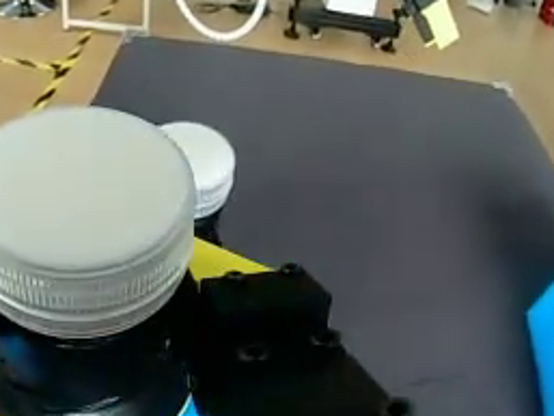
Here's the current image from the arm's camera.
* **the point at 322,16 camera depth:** 2.31 meters
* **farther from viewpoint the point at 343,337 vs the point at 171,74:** the point at 171,74
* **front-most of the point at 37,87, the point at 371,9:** the point at 37,87
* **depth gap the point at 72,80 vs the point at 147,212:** 1.65 meters
